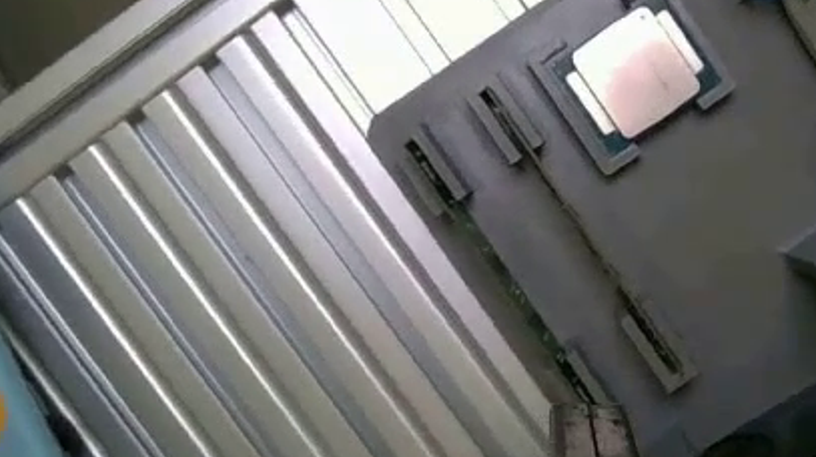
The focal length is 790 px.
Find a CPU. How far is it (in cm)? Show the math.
Location: (636, 79)
Edges: (586, 108), (676, 44)
Size in pixels = sqrt((676 - 586)^2 + (108 - 44)^2) = 110 px
Actual size ≈ 4.4 cm
Distance = focal length * actual size / size in pixels = 790 * 4.4 / 110 = 31.6 cm
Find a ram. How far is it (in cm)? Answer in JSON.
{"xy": [516, 297], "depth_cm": 33.4}
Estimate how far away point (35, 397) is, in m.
0.34
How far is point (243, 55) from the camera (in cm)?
33.7
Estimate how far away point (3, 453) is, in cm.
30.3
